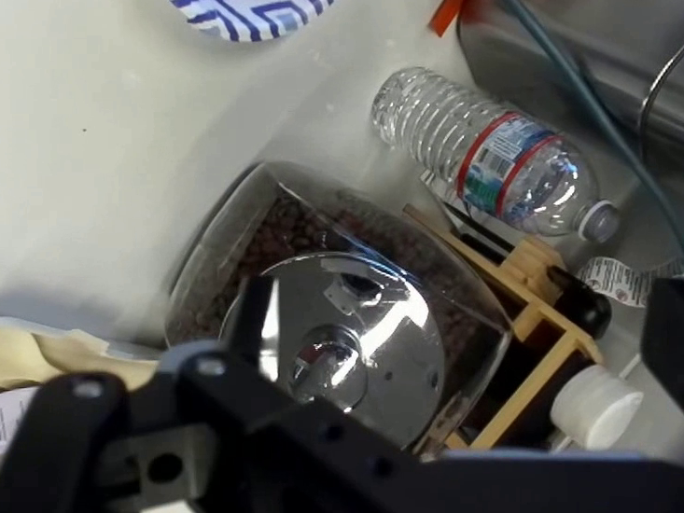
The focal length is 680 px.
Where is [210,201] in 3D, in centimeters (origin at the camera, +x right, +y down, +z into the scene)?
(-9.1, -3.8, 47.2)

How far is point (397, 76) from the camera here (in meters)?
0.514

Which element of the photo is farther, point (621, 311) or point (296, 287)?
point (621, 311)

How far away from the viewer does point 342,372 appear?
0.385m

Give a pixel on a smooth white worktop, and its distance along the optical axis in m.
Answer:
(7, 170), 0.361 m

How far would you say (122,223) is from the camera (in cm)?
43.2

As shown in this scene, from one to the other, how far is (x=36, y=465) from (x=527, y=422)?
0.518 m

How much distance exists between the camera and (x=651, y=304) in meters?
0.158

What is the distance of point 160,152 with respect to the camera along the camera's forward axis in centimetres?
41.9

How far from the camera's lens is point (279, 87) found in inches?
17.75

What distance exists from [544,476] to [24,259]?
0.375 m

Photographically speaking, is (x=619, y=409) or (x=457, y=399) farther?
(x=619, y=409)

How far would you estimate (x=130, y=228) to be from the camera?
438mm

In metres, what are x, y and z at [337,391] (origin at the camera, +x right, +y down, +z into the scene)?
(-0.003, 0.075, 0.386)

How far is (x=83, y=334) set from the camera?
1.383ft

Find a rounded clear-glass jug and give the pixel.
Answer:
(284,230)

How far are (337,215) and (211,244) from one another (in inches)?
3.54

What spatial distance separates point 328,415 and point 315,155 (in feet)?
1.408

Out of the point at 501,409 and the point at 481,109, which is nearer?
the point at 481,109
